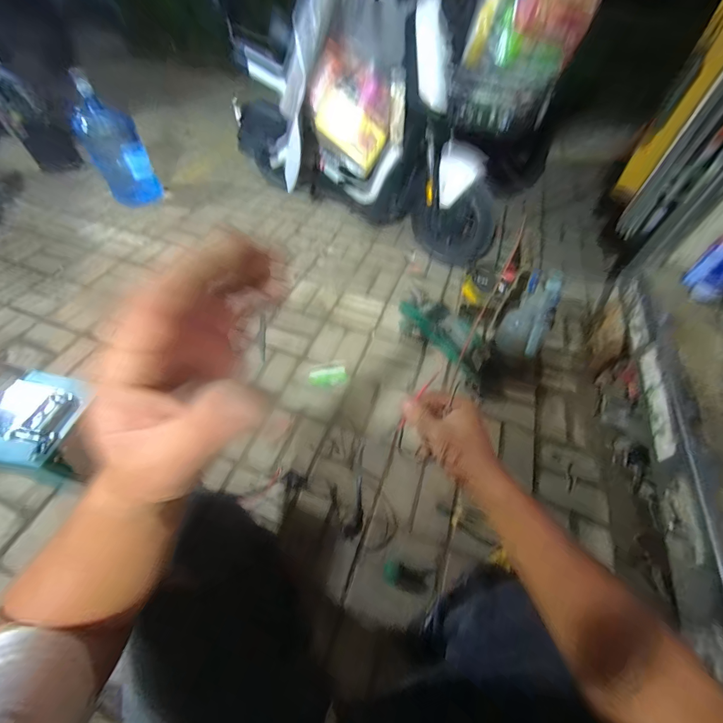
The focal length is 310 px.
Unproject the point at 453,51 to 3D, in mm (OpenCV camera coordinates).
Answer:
(271, -916, 924)

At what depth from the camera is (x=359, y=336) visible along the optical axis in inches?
45.41

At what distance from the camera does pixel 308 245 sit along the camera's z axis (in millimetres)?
1457

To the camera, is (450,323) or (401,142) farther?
(401,142)

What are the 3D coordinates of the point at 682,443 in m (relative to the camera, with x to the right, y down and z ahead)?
(0.649, 0.165, 0.631)

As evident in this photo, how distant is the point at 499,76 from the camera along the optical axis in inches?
34.21

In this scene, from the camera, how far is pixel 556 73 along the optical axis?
865mm

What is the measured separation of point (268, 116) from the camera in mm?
1560

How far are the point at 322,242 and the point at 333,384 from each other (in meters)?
0.790

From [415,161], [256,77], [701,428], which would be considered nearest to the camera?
[701,428]

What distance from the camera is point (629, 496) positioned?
0.837 metres

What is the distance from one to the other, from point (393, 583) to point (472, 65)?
1390 mm

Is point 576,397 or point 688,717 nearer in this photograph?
point 688,717

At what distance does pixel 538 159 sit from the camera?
165.6 centimetres

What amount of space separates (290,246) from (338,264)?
0.813ft

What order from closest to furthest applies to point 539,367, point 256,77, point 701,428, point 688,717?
point 688,717 < point 701,428 < point 539,367 < point 256,77

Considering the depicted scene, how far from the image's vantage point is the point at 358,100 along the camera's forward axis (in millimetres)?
997

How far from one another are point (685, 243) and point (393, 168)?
0.972m

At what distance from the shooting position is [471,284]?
1.169 metres

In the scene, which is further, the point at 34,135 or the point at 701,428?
the point at 34,135

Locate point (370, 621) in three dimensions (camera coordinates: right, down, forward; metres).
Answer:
(0.020, 0.558, 0.669)

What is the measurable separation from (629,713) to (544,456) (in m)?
0.751

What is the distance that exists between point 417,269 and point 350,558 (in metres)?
1.153
